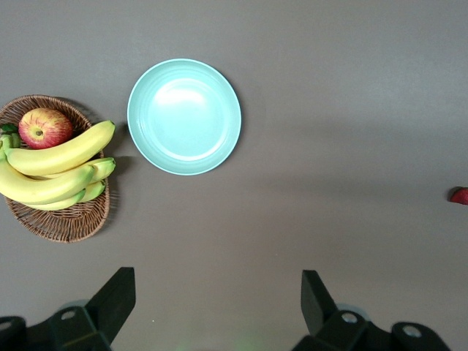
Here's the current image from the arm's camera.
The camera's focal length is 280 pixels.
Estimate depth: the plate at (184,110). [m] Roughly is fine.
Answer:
0.50 m
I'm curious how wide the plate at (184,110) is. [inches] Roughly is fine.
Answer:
8 in
